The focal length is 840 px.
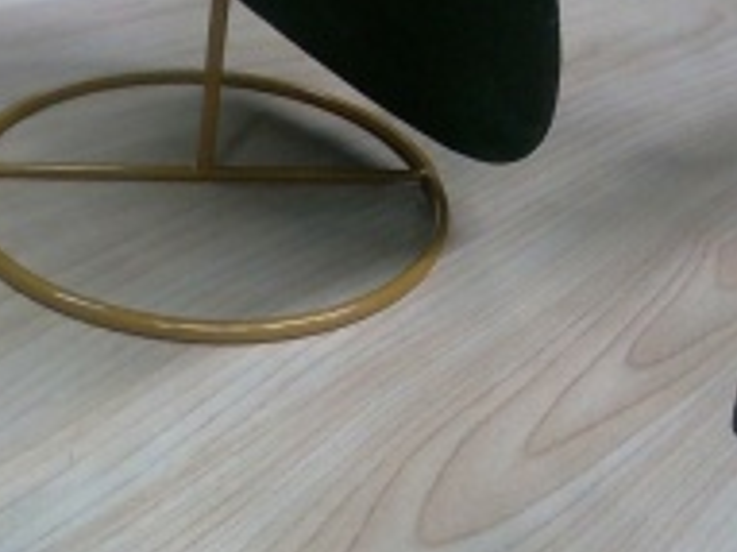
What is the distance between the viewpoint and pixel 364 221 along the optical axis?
27.0cm

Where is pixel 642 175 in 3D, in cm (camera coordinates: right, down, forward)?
(10.2, -3.8, 33.0)

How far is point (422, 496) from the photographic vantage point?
188 mm

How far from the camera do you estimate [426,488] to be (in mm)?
189

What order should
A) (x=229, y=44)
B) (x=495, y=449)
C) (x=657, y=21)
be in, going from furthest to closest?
(x=657, y=21) > (x=229, y=44) > (x=495, y=449)

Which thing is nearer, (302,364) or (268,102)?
(302,364)

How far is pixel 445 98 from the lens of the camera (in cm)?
22.5

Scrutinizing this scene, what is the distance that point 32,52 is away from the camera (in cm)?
33.4

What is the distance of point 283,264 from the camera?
245mm

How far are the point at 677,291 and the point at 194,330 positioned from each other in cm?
15.0

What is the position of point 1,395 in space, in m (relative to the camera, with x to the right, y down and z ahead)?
(-0.085, 0.028, 0.187)

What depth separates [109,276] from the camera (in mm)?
227

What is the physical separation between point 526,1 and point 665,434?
4.34 inches

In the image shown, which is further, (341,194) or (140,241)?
(341,194)

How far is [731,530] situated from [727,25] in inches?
15.23

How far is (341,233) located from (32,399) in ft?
0.36

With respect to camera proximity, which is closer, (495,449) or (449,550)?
(449,550)

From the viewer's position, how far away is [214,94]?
0.833 feet

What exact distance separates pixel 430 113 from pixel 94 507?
5.36 inches

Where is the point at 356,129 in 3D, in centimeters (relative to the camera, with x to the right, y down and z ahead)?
(-0.5, -5.6, 32.2)

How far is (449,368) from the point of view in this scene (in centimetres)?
22.2

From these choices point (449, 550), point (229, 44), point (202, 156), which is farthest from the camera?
point (229, 44)
